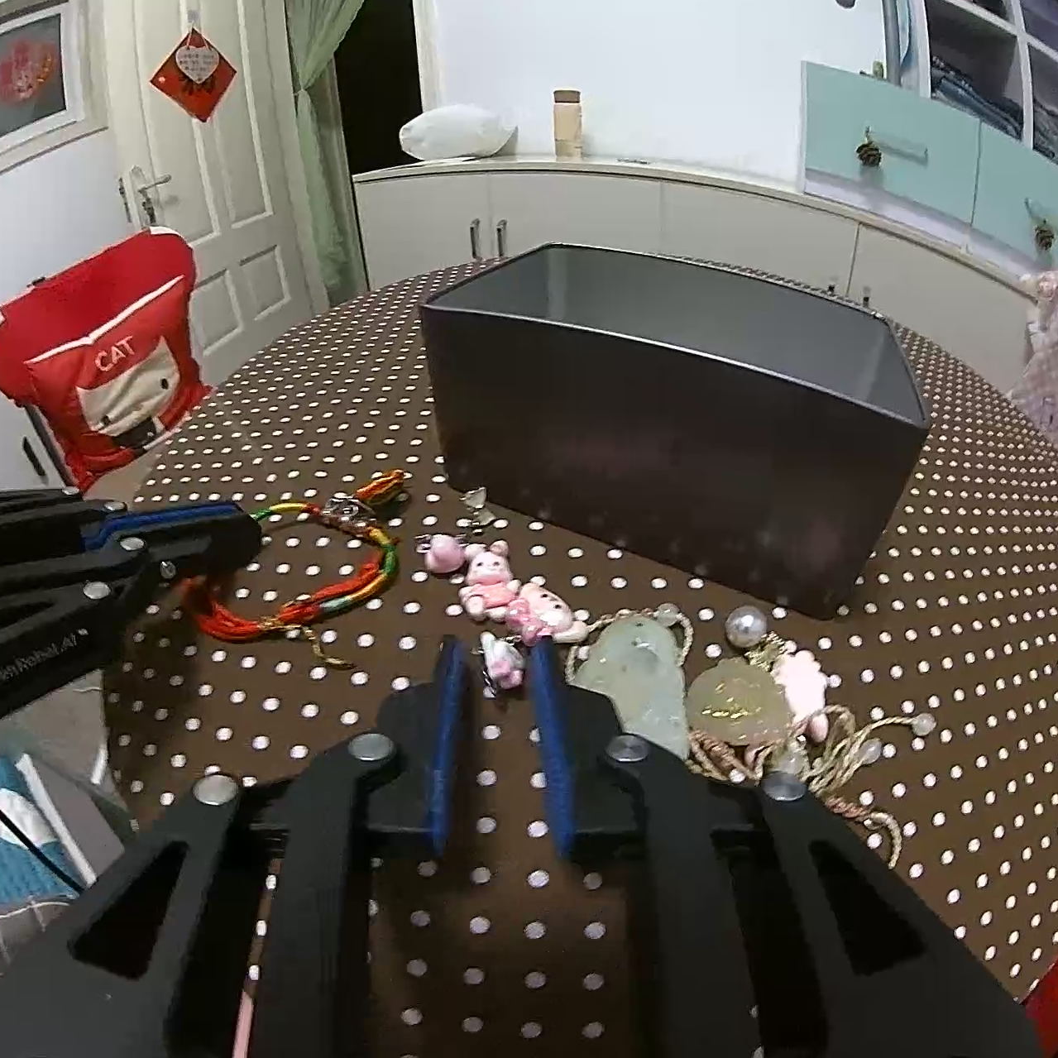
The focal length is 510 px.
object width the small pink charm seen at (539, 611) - 1.7 cm
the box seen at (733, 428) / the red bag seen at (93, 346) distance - 97.6 cm
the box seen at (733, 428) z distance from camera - 11.1 cm
